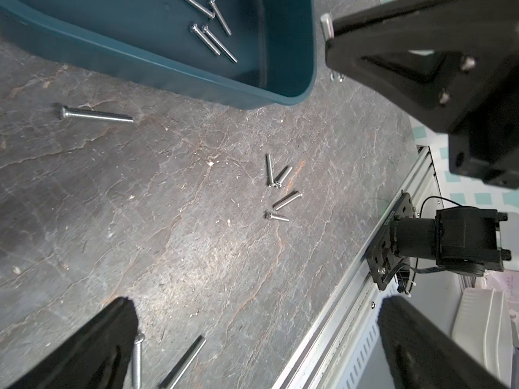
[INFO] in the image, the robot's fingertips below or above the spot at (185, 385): Above
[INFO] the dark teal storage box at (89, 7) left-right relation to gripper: Left
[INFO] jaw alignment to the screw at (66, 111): Left 0.118 m, up 0.046 m
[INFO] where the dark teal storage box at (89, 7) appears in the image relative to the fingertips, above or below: Above
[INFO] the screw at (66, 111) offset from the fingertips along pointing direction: 0.096 m
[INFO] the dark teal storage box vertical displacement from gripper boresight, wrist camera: Up 0.102 m
